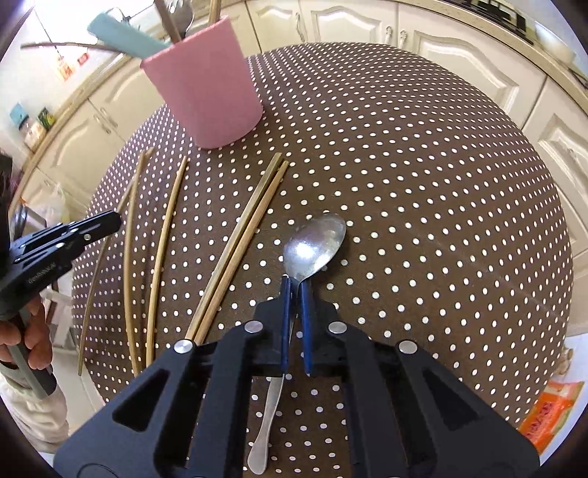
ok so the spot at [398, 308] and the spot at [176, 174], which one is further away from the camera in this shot spot at [176, 174]
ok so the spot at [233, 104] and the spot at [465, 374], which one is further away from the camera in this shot spot at [233, 104]
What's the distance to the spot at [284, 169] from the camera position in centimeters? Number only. 17.1
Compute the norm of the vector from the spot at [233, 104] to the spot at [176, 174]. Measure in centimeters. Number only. 9.0
